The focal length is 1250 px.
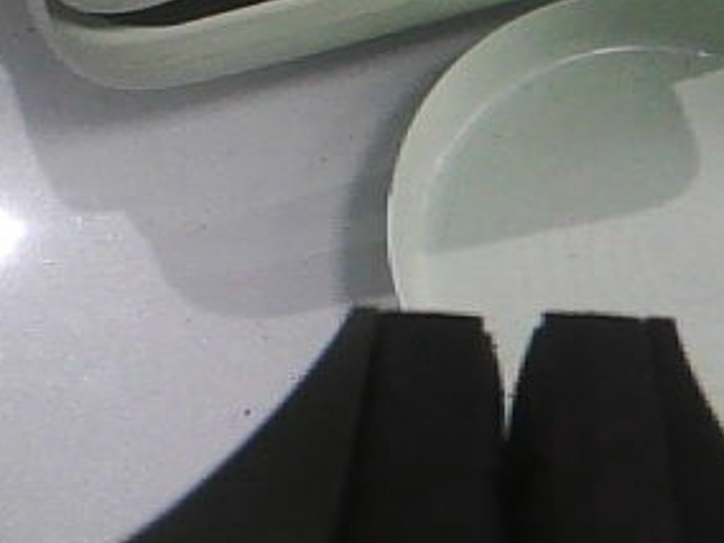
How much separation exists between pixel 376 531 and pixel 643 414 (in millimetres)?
23

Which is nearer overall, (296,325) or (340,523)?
(340,523)

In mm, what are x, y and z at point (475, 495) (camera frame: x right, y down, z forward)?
(8, 15, 88)

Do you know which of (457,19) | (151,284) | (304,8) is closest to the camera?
(304,8)

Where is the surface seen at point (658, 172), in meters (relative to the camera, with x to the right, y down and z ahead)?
(0.095, -0.031, 0.393)

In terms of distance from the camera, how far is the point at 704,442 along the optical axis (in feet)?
0.302

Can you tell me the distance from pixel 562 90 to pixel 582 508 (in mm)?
334

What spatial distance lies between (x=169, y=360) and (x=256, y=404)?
28 mm

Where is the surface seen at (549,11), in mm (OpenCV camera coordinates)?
(60, -84, 396)

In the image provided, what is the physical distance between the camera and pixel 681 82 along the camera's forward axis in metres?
0.408

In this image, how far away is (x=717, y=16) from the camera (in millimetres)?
405

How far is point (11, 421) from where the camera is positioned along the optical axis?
1.187ft

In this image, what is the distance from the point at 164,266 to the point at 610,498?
0.307 metres

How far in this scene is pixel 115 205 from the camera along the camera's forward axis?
39.2 cm

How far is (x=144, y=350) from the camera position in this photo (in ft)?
1.217

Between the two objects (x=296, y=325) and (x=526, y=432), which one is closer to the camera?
(x=526, y=432)

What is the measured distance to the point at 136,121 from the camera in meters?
0.405

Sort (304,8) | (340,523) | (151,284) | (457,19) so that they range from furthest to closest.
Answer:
(457,19) → (151,284) → (304,8) → (340,523)

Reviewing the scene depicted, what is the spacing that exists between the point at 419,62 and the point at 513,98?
3.6 centimetres

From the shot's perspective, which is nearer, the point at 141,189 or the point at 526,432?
the point at 526,432

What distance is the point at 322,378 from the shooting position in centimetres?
10.2

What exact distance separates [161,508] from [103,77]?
11.9 cm

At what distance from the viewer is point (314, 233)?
38.7 centimetres
